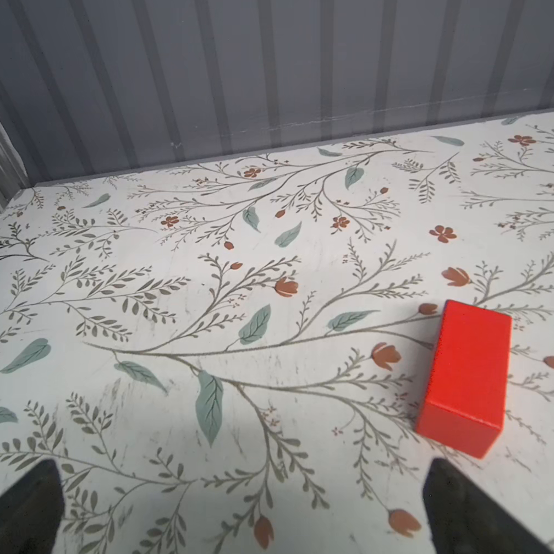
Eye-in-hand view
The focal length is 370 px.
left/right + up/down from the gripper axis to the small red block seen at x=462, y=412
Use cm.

9.0 centimeters to the right / 2.9 centimeters down.

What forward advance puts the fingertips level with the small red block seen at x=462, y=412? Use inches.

1.8 inches.

